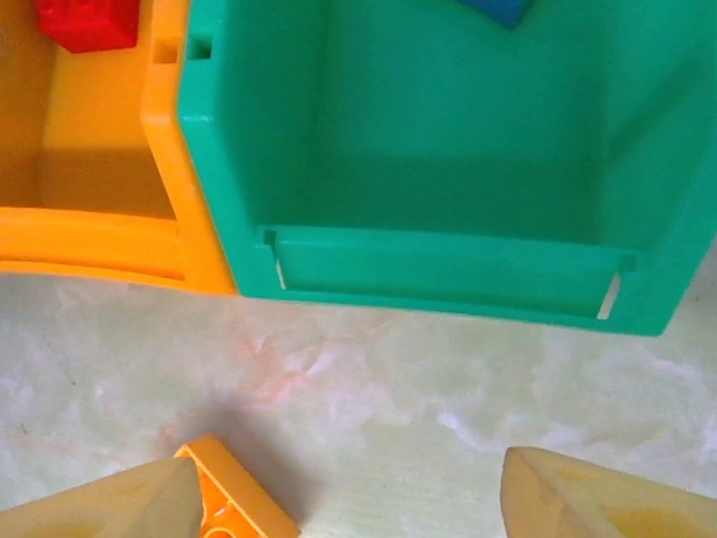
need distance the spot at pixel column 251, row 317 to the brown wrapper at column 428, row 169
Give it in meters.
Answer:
This photo doesn't show any brown wrapper.
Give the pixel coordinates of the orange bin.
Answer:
column 47, row 233
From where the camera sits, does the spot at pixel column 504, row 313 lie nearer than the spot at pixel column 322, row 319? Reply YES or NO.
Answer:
YES
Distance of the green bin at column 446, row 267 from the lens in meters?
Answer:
0.145 m
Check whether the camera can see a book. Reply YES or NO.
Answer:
NO
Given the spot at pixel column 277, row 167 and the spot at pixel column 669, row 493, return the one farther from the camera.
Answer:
the spot at pixel column 277, row 167
